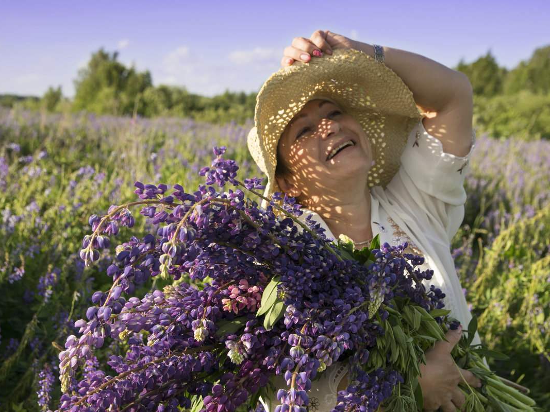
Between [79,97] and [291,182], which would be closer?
[291,182]

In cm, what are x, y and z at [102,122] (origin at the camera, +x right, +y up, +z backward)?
(-314, 152, -783)

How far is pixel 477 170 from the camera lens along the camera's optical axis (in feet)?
16.9

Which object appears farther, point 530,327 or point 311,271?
point 530,327

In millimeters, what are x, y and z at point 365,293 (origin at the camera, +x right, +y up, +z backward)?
(207, -201, -976)

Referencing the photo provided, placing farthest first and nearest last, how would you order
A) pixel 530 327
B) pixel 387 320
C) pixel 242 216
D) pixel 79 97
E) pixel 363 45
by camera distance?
pixel 79 97 > pixel 530 327 > pixel 363 45 > pixel 387 320 > pixel 242 216

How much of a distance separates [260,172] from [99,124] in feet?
14.9

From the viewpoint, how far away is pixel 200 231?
831mm

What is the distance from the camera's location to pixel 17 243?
8.10 feet

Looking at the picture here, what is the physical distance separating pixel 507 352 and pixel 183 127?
254 inches

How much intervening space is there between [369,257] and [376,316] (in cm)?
18

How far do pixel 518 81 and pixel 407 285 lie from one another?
43950 mm

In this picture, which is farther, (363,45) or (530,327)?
(530,327)

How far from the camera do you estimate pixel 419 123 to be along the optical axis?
2.11 m

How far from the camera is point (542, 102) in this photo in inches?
748

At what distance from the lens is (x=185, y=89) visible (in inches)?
862

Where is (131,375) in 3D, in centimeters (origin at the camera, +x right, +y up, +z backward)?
(-28, -34, -85)

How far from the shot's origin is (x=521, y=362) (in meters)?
2.59

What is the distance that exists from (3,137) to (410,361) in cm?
681

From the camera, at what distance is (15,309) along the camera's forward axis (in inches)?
94.4

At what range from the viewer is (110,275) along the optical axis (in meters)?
0.80

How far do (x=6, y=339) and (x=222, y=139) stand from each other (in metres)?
4.22

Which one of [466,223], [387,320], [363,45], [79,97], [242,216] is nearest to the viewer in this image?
[242,216]
